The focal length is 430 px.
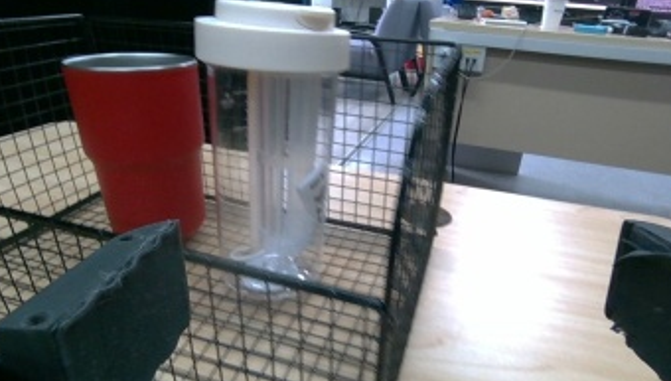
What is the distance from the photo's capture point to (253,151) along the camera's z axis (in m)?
0.239

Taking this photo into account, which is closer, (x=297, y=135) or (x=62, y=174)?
(x=297, y=135)

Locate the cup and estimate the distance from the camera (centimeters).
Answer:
(143, 149), 29.3 centimeters

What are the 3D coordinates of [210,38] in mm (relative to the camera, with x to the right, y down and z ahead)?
(-63, -77, 223)

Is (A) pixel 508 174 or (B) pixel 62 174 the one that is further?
(A) pixel 508 174

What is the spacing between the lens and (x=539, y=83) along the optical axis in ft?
4.661

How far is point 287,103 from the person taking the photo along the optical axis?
0.226 m

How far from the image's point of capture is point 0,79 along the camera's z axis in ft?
4.182

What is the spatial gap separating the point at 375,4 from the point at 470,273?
4426mm

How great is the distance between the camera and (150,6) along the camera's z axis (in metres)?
1.364

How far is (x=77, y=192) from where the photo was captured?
1.447ft

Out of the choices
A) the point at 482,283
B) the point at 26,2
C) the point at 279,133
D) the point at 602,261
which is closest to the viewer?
the point at 279,133

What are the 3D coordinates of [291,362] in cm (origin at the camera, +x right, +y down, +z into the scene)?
(-2.4, 9.3, 23.0)

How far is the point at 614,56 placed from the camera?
51.38 inches

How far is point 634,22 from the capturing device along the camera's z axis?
155.5cm

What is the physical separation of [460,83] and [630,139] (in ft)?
1.982

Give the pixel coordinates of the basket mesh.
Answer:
[413, 229]

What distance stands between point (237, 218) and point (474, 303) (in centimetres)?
17.5

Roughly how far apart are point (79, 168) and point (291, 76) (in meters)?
0.388

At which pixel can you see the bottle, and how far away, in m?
(271, 137), 0.233 m
